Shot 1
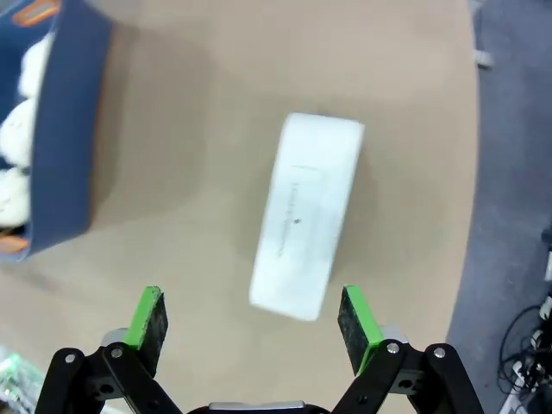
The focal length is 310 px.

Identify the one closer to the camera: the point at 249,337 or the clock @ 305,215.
The clock @ 305,215.

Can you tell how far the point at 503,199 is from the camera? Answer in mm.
919 mm.

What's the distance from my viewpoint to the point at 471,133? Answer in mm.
231 mm.

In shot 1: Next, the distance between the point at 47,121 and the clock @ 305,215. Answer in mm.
245 mm.

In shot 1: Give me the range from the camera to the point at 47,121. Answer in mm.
224 mm.

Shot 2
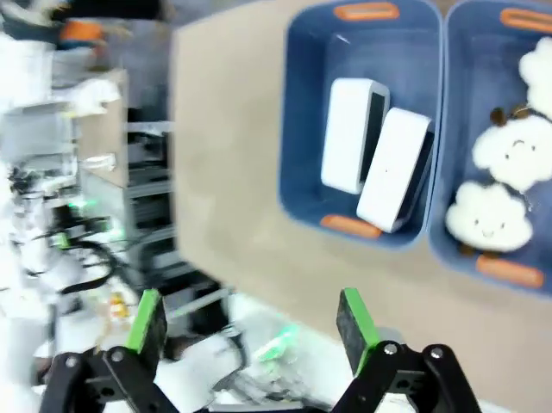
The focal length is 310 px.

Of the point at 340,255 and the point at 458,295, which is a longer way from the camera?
The point at 340,255.

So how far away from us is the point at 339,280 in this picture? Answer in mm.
491 mm.

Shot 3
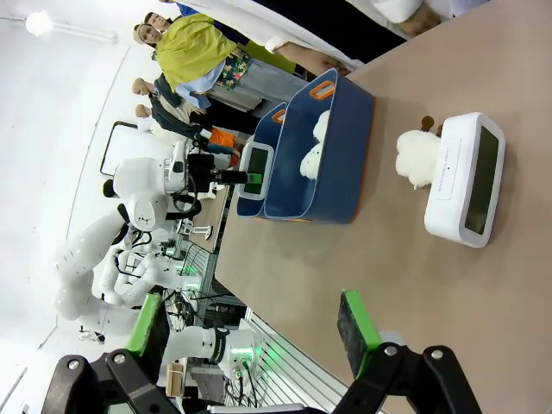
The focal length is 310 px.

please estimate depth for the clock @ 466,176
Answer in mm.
262 mm.

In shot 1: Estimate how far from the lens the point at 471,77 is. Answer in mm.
225 mm.

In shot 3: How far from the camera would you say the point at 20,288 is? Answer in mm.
3596 mm.

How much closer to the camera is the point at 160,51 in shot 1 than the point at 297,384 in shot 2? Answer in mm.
552 mm.

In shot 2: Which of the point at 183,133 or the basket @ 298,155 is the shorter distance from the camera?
The basket @ 298,155.

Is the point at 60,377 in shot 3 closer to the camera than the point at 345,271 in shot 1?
Yes.

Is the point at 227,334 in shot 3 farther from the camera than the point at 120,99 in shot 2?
No.

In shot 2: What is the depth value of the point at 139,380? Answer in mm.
83 mm.

